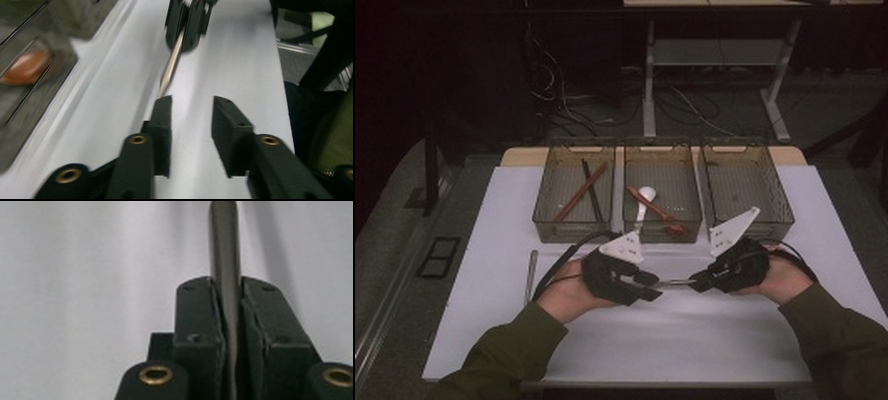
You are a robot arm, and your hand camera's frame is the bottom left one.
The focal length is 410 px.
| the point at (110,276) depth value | 18.7 cm |
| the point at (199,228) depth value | 19.2 cm |
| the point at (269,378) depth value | 7.4 cm |
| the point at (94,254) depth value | 19.2 cm |
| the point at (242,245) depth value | 18.7 cm |
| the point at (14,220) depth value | 20.2 cm |
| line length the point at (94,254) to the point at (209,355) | 13.0 cm |
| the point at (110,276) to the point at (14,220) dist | 5.9 cm |
